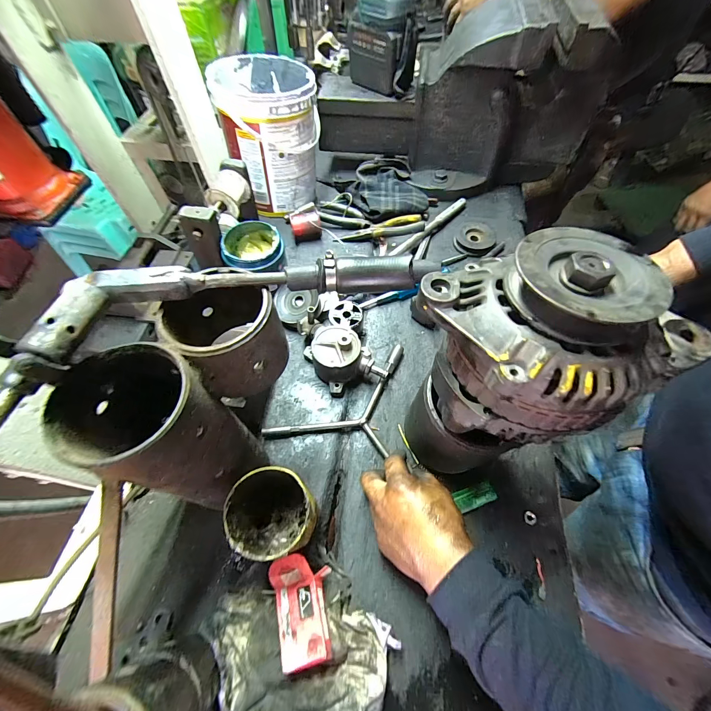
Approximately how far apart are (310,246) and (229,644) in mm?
582

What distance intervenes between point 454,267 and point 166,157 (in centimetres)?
96.1

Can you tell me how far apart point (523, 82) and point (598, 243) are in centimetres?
51.4

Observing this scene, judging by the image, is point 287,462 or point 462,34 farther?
point 462,34

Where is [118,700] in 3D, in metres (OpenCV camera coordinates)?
(-0.132, 0.192, 0.179)

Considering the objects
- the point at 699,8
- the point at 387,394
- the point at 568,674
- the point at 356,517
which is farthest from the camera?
the point at 699,8

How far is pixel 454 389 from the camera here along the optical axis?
0.251 meters

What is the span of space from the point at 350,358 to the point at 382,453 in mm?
130

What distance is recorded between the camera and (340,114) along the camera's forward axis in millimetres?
632

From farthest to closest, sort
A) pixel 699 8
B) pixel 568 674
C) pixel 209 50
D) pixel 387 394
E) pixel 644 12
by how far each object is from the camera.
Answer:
pixel 209 50 > pixel 699 8 > pixel 644 12 > pixel 387 394 > pixel 568 674

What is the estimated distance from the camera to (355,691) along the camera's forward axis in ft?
0.993

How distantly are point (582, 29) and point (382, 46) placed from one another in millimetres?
300

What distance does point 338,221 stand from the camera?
24.91 inches

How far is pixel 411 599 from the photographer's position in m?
0.352

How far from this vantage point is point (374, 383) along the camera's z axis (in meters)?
0.473

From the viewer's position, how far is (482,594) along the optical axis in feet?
0.848

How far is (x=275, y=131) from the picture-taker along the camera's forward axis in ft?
1.734

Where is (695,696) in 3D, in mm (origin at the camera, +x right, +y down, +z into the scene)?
(939, 943, 886)

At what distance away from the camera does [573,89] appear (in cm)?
54.9

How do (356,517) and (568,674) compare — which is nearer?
(568,674)

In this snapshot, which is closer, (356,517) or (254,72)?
(356,517)

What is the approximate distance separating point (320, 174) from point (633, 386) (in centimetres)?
79.8

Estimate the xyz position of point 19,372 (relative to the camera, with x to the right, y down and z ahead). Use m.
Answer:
(-0.189, 0.009, 0.180)
